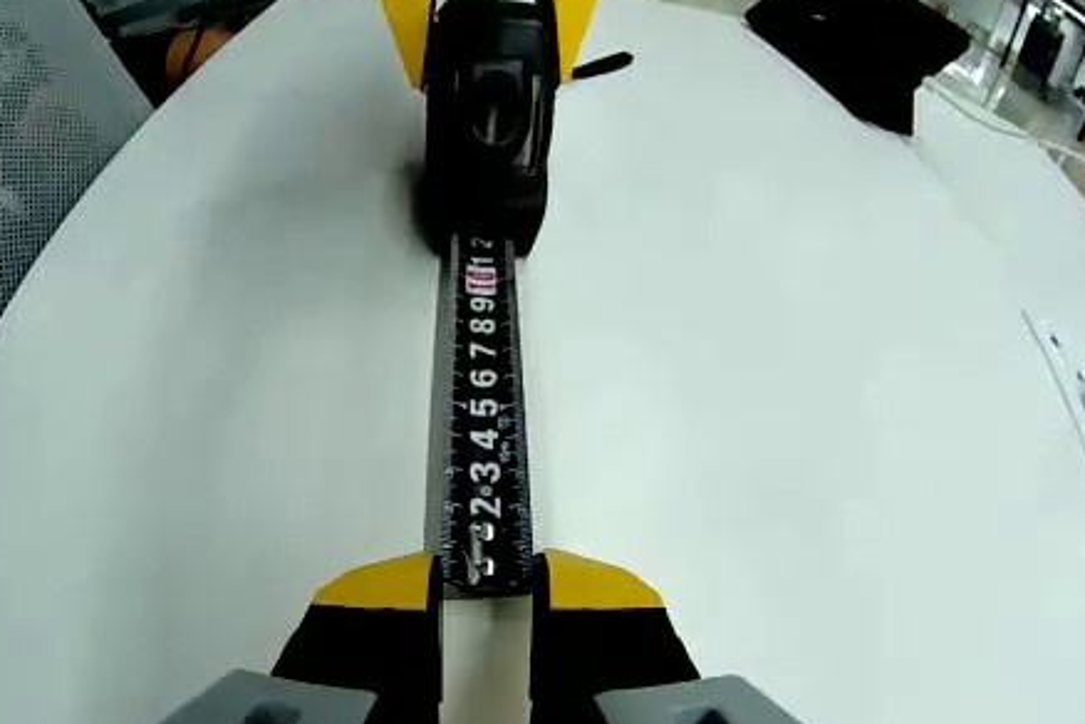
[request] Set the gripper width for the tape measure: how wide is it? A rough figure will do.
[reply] 23 millimetres
